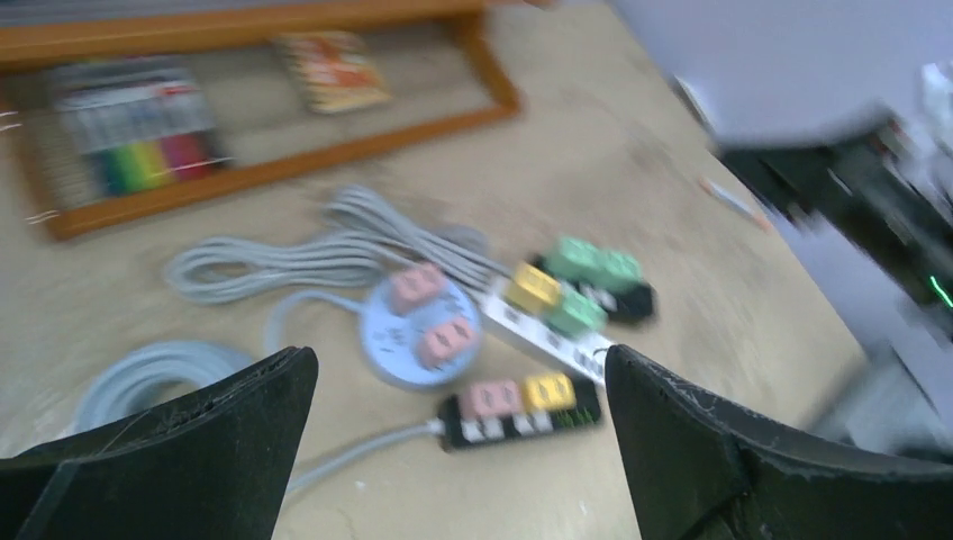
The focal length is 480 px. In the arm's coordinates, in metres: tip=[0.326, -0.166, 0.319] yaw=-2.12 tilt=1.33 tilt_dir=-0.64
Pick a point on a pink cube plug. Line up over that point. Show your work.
Pink cube plug: at (418, 284)
Where the gripper would land: (349, 463)
Gap right in the image ~ 0.038 m
Gap up in the image ~ 0.150 m
Image right, in the arm's axes = (cos(yaw), sin(yaw)) = (cos(-2.12), sin(-2.12)) = (-0.522, -0.853)
Image up, in the arm's axes = (-sin(yaw), cos(yaw)) = (0.853, -0.522)
Move = gap right * image right + gap up * image up = 0.038 * (-0.522, -0.853) + 0.150 * (0.853, -0.522) = (0.108, -0.111) m
Goal = tip + move = (0.326, -0.166) + (0.108, -0.111) = (0.434, -0.277) m
Length of the move = sqrt(0.108**2 + (-0.111)**2) = 0.155 m
Already lined up (within 0.02 m)? 0.155 >= 0.02, so no
